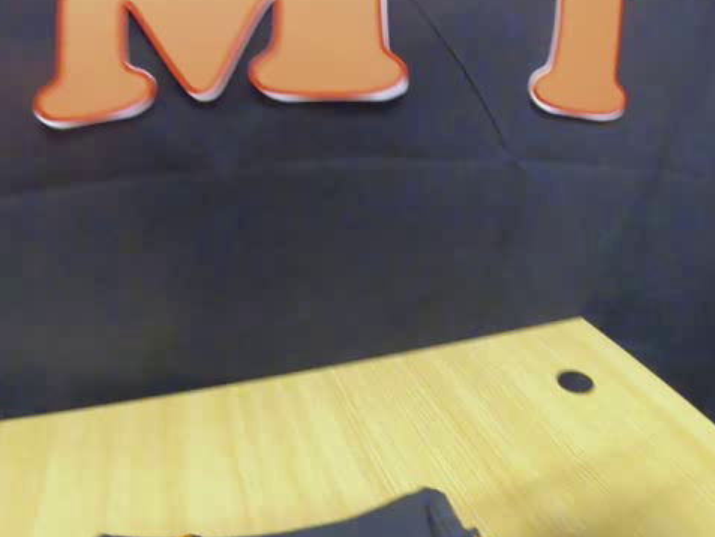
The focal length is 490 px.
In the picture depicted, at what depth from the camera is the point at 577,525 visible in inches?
13.41

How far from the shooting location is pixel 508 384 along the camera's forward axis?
56.3 centimetres

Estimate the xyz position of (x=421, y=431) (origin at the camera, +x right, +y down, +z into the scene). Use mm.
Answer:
(71, 197, 485)

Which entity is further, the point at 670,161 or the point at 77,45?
the point at 670,161

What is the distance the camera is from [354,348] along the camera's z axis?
25.57 inches

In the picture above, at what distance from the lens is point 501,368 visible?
1.967 feet

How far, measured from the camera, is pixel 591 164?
54.2cm

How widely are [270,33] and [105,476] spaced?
527 mm

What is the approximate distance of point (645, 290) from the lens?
69.6cm

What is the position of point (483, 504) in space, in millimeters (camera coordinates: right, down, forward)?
(119, 239, 376)

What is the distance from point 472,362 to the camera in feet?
2.02

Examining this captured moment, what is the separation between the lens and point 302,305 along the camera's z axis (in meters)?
0.59

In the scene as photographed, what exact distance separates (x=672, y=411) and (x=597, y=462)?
0.17 metres

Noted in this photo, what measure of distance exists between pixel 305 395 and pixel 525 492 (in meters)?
0.29

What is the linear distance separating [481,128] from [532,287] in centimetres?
27.6

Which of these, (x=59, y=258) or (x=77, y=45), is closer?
(x=77, y=45)

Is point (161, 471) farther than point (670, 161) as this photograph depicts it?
No
